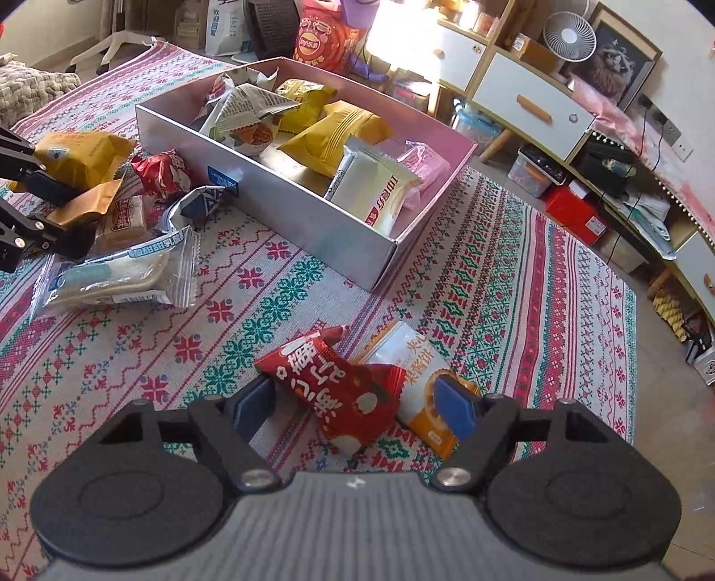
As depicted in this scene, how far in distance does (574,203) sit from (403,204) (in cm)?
101.2

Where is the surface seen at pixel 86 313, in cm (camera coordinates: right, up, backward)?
(-15.5, -0.5, -14.6)

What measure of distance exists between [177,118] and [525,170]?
108.4 centimetres

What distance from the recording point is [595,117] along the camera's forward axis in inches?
26.75

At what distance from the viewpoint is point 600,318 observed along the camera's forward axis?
0.269m

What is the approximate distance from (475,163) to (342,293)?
41.08 inches

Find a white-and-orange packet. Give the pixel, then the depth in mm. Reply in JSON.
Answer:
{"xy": [420, 380], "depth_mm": 168}

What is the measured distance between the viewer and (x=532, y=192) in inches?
39.84

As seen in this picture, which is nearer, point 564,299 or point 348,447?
point 348,447

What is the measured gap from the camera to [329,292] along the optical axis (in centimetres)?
19.9

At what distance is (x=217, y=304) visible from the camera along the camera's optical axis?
6.85 inches

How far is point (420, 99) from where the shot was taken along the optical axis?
1.003 meters

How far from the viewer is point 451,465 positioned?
2.39 inches

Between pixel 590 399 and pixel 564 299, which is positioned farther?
pixel 564 299

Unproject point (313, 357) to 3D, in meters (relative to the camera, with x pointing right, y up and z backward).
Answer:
(-0.017, -0.022, -0.135)

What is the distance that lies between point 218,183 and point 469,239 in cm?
20.2

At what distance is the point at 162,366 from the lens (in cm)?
14.7

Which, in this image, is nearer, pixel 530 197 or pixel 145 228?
pixel 145 228
